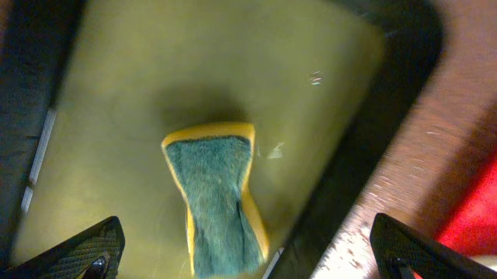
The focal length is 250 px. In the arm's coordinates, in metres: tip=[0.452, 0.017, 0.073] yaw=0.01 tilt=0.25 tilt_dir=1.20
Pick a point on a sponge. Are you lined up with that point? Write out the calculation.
Sponge: at (207, 150)
Where the gripper would land: (239, 178)
Gap right in the picture ≈ -0.017 m
Gap up in the picture ≈ 0.017 m
Picture right, in the arm's axes = (cos(yaw), sin(yaw)) = (cos(0.01), sin(0.01)) = (1.000, 0.010)
Picture up, in the arm's axes = (-sin(yaw), cos(yaw)) = (-0.010, 1.000)
Move = gap right × picture right + gap up × picture up = -0.017 × (1.000, 0.010) + 0.017 × (-0.010, 1.000) = (-0.017, 0.017) m
New position = tip + move = (0.452, 0.017) + (-0.017, 0.017) = (0.435, 0.034) m
Distance to move = √((-0.017)² + 0.017²) = 0.024 m
Lined up (within 0.02 m)? 0.024 ≥ 0.02, so no
